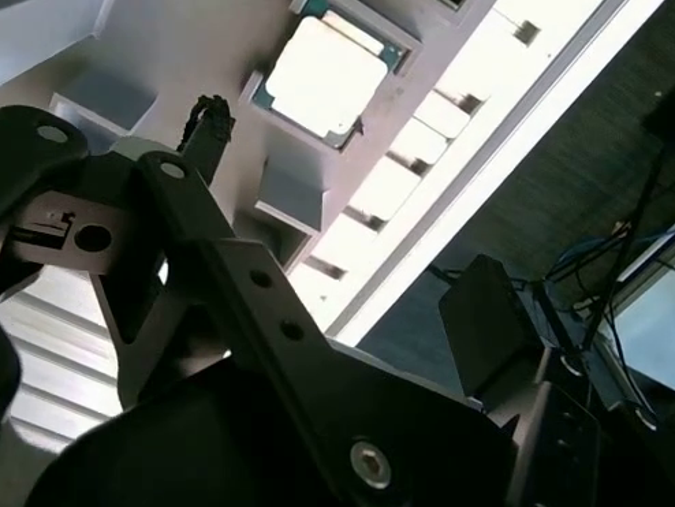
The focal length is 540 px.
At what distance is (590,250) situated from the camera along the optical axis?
3.924 feet

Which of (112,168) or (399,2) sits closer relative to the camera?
(112,168)

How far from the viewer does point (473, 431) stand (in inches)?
3.55

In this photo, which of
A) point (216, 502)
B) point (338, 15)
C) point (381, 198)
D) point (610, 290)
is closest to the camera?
point (216, 502)

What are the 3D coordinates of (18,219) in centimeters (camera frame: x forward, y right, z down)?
(8.7, -5.3, -0.6)

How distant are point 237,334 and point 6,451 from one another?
32 millimetres

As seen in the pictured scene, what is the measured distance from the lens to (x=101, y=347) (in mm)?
350

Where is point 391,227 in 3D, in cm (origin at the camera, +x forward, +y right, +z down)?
(30.1, 3.0, -1.5)

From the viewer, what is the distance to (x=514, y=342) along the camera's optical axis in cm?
13.0

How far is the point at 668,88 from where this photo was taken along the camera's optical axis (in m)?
1.096

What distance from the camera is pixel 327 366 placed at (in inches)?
3.10

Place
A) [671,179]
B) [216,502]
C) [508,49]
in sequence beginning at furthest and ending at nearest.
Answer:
1. [671,179]
2. [508,49]
3. [216,502]

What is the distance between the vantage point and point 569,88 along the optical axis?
258 millimetres

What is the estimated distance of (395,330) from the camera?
1.470m

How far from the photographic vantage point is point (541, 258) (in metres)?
1.334

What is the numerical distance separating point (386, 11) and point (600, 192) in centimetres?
115.3

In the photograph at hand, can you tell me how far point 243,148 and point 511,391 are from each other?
0.186 meters

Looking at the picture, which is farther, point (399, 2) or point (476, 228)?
point (476, 228)

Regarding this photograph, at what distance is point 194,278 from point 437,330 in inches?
56.24

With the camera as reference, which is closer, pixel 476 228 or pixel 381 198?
pixel 381 198

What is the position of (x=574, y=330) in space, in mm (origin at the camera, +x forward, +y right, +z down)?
(1135, 487, 157)

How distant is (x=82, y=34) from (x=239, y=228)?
0.114 m

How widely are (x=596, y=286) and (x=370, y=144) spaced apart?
1.175m
